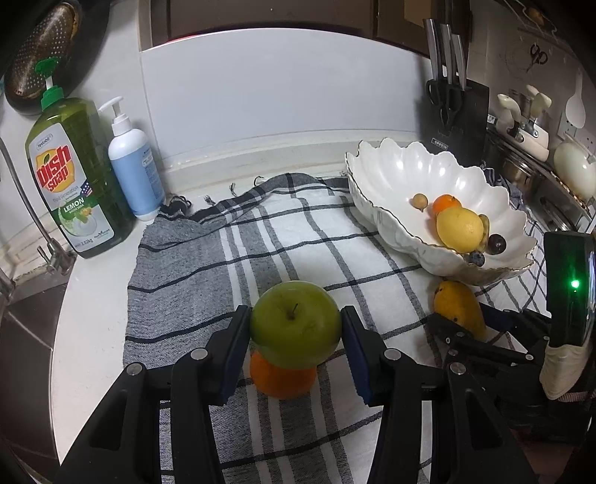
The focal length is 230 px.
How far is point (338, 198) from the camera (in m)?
0.311
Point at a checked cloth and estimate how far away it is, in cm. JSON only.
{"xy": [298, 226], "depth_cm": 27.5}
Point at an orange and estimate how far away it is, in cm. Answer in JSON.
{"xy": [282, 384], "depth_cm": 12.8}
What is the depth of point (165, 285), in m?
0.210
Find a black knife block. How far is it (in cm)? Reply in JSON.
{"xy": [464, 140], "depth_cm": 31.0}
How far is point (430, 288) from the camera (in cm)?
21.1
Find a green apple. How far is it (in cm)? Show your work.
Location: (294, 319)
Edge pixels: (250, 325), (341, 325)
Span in pixels = 341 - 250 = 91 px
True span ≈ 4.4 cm
Distance = focal length * true span / span in pixels = 230 * 4.4 / 91 = 11.1 cm
